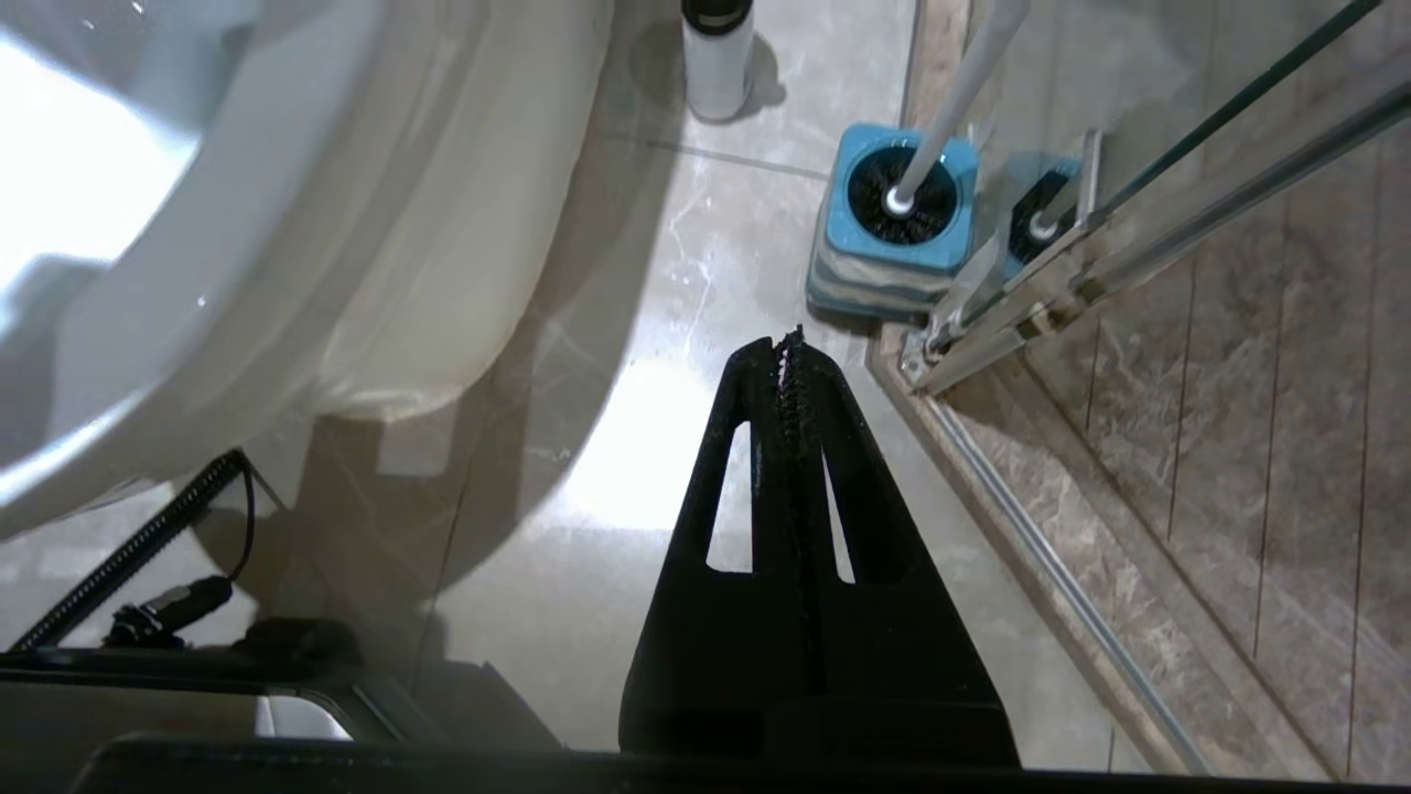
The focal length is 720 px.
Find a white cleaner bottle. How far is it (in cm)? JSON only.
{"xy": [702, 45], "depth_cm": 55.4}
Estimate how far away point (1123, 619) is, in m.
0.538
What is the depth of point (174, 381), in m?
0.253
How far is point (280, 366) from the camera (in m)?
0.309
